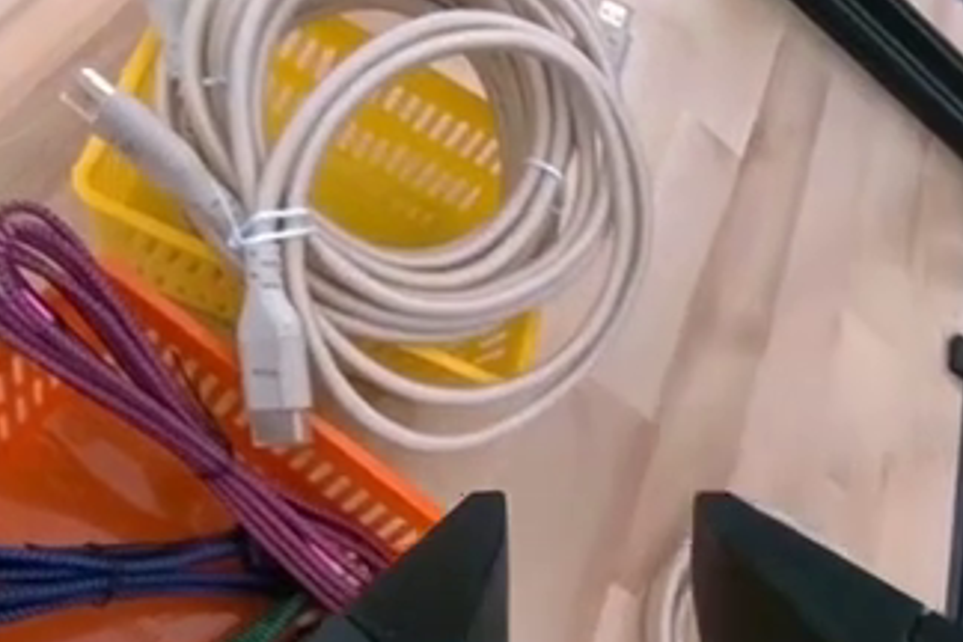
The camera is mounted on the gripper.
Q1. Should the robot shift its gripper right or left to make more space between the gripper and the yellow basket at x=408, y=161?
A1. right

Q2. Determine whether the orange basket at x=40, y=468 must move left or right to become horizontally centred in the image.
A2. right

Q3. With the yellow basket at x=408, y=161 as the fixed target, is the orange basket at x=40, y=468 moved down or up in the image?
A3. up

